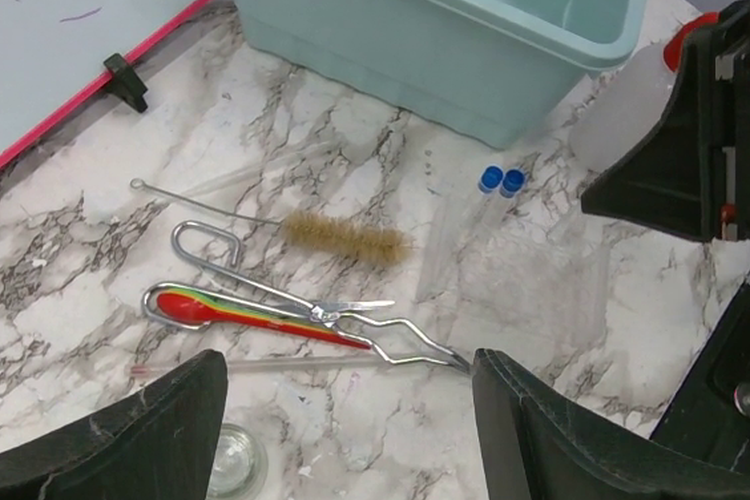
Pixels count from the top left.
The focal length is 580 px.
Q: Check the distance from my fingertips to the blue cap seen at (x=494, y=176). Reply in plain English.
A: My estimate: 0.256 meters.
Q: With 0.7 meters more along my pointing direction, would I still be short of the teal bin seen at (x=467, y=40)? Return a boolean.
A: false
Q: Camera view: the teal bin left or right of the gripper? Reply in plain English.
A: My answer: right.
